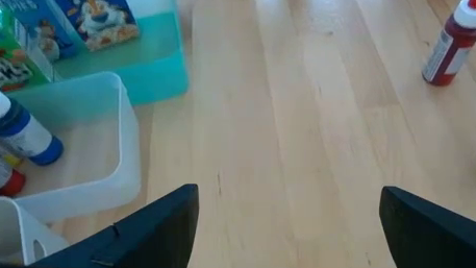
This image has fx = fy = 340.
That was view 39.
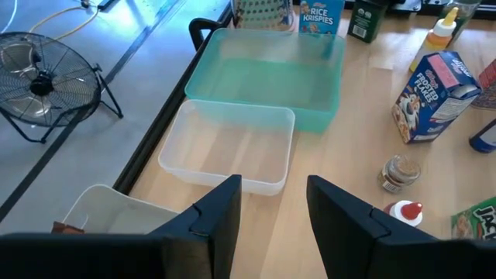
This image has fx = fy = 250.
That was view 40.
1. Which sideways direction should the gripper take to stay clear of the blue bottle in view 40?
left
